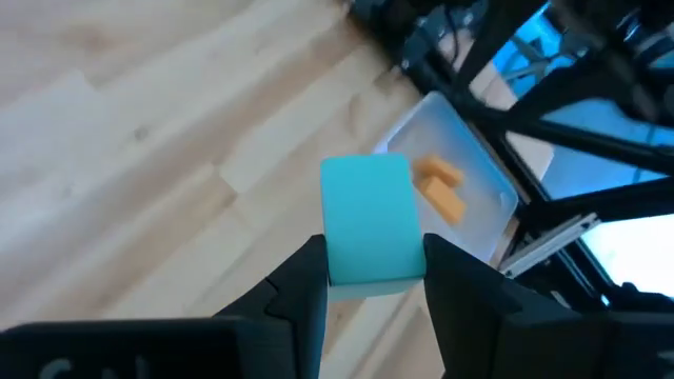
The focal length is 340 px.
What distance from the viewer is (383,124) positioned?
448mm

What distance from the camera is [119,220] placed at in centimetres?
28.9

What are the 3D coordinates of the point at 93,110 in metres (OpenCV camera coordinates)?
(-0.218, -0.073, 0.298)

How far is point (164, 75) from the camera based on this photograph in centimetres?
33.2

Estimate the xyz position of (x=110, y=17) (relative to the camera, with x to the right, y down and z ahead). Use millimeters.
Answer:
(-218, -167, 320)

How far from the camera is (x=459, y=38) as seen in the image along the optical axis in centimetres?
51.9

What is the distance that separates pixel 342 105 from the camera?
425mm

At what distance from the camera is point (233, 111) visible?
0.36 m

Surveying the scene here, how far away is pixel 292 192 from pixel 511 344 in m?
0.32

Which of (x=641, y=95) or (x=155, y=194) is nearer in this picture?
(x=641, y=95)

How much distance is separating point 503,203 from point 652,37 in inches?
11.13

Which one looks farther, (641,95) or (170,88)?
(170,88)

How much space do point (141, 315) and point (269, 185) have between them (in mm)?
161

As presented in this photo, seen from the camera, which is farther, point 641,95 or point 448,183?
point 448,183

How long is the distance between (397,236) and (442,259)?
1.9 centimetres

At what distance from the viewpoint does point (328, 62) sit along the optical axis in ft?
1.40

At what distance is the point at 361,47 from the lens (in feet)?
1.51

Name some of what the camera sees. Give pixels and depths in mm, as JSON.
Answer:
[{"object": "light blue block", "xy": [368, 219], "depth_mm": 105}]
